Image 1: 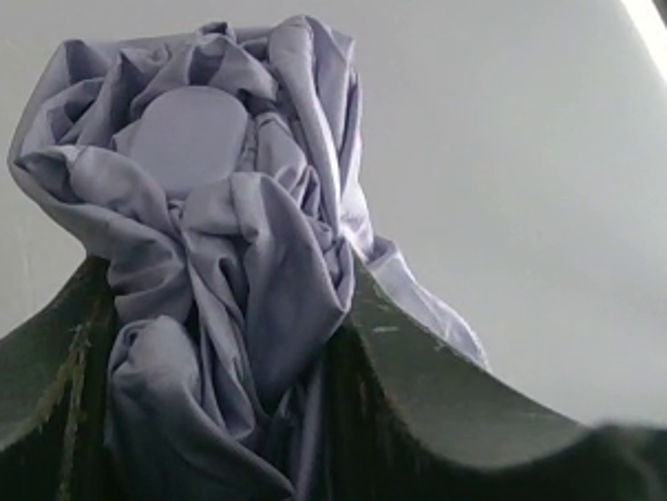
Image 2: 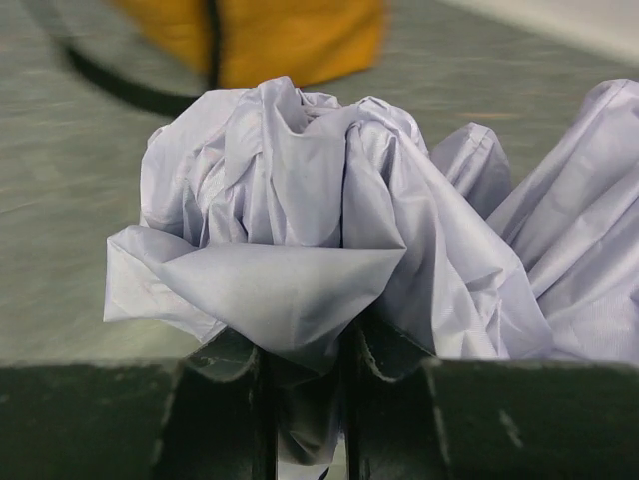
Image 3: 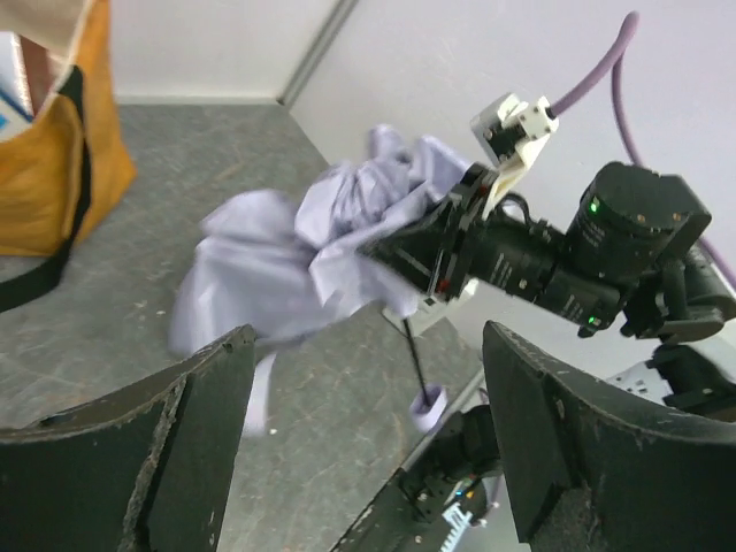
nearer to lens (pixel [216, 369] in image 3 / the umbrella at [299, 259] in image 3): pixel [216, 369] in image 3
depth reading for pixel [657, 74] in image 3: 65.5 centimeters
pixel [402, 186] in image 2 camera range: 10.3 centimeters
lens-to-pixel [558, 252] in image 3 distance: 32.7 centimeters
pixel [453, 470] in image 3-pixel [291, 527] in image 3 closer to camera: pixel [291, 527] in image 3
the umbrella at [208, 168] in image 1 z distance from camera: 11.4 centimeters
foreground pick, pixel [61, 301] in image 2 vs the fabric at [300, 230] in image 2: the fabric at [300, 230] in image 2
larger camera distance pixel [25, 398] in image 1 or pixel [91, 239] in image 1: pixel [91, 239] in image 1
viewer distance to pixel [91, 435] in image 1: 7.0 centimeters
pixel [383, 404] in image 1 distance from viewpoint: 8.2 centimeters
